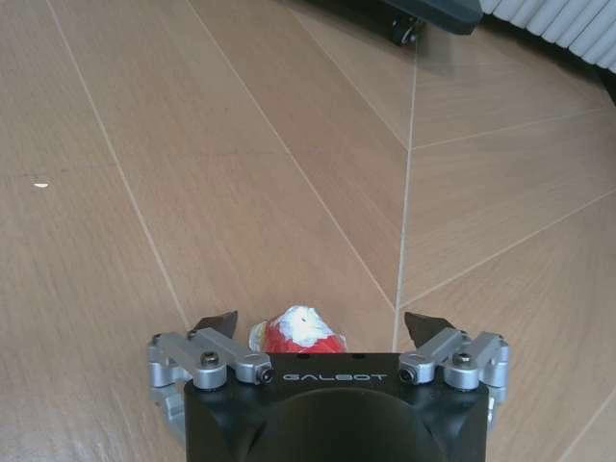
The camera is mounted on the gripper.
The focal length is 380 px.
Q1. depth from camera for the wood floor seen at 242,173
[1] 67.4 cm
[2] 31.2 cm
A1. 2

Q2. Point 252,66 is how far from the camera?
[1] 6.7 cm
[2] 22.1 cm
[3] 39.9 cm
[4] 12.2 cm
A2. 3

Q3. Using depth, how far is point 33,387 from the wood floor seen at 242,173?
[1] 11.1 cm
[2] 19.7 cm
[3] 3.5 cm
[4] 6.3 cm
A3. 2

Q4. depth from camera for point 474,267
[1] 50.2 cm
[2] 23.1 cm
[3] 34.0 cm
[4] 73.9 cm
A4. 3

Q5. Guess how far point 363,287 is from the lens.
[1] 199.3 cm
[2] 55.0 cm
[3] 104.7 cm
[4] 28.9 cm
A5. 4

